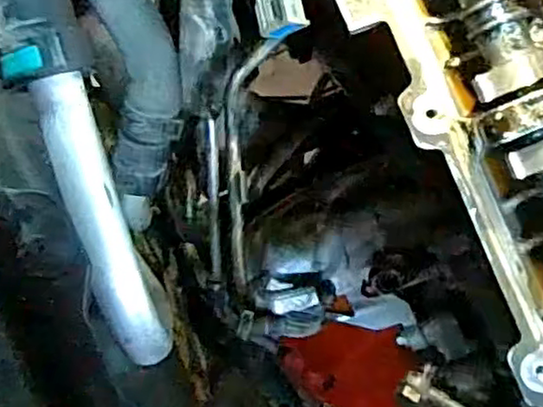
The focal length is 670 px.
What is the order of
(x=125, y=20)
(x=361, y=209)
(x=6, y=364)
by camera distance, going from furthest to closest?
(x=361, y=209), (x=125, y=20), (x=6, y=364)

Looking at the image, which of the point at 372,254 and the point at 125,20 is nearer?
the point at 125,20

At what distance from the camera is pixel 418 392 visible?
0.397 meters

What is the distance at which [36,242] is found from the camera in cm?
20.3

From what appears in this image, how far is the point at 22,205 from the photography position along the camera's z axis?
7.92 inches

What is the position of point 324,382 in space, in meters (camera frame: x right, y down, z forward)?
(0.056, 0.189, 0.723)

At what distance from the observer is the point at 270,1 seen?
1.105ft

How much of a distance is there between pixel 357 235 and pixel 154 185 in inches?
12.76

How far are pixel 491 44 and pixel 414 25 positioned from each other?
36mm

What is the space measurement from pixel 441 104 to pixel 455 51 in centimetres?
3.5

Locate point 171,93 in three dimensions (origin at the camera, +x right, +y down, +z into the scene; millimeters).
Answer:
(-47, -51, 313)

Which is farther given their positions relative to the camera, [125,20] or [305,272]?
[305,272]

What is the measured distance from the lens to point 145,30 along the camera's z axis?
0.979 feet

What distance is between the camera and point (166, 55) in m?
0.307

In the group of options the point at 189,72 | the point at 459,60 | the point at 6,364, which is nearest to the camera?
the point at 6,364

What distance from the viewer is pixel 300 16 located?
33.7 cm

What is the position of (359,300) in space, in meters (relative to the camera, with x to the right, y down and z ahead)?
(0.085, 0.094, 0.658)

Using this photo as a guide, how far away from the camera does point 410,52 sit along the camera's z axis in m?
0.317

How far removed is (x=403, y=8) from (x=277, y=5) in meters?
0.062

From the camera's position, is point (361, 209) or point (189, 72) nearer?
point (189, 72)

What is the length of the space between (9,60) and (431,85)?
0.193 m

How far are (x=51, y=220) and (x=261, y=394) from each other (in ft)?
2.012

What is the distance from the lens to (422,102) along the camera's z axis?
1.044 feet
